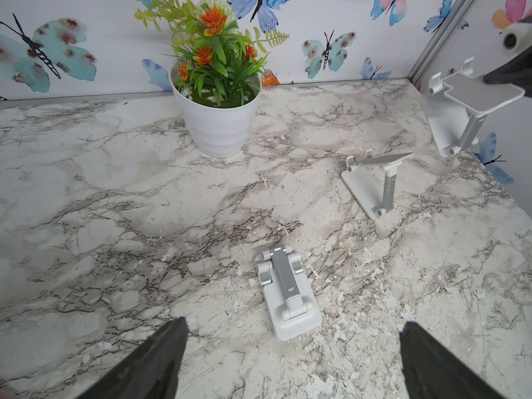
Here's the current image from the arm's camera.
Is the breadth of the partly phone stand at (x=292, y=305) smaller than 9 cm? Yes
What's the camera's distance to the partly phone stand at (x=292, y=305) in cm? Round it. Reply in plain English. Maybe 29 cm.
